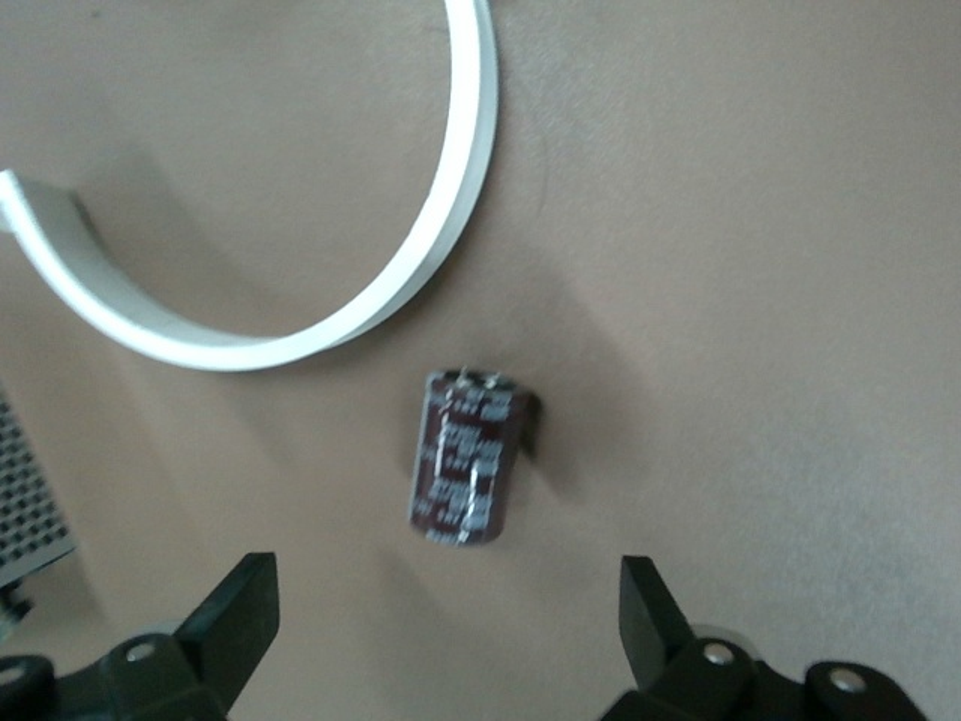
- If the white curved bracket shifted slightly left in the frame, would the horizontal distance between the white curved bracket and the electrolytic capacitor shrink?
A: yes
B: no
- B: no
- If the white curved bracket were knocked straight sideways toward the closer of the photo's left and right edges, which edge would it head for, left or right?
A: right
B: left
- B: left
